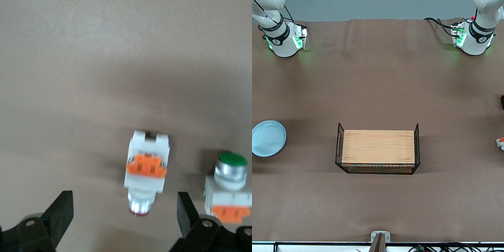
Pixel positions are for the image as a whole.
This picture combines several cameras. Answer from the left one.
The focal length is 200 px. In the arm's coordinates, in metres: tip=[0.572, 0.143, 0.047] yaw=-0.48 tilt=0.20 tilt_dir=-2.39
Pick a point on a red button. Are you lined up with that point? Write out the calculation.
Red button: at (146, 170)
Where the gripper would land: (128, 186)
Error right in the image ~ 0.018 m
Error up in the image ~ 0.016 m
Image right, in the arm's axes = (cos(yaw), sin(yaw)) = (cos(-0.48), sin(-0.48)) = (0.887, -0.462)
Image up, in the arm's axes = (-sin(yaw), cos(yaw)) = (0.462, 0.887)
Move = error right * image right + error up * image up = 0.018 * (0.887, -0.462) + 0.016 * (0.462, 0.887) = (0.023, 0.006) m
Goal = tip + move = (0.572, 0.143) + (0.023, 0.006) = (0.595, 0.149) m
Length of the move = sqrt(0.023**2 + 0.006**2) = 0.024 m
Lined up (within 0.02 m)? 0.024 >= 0.02, so no
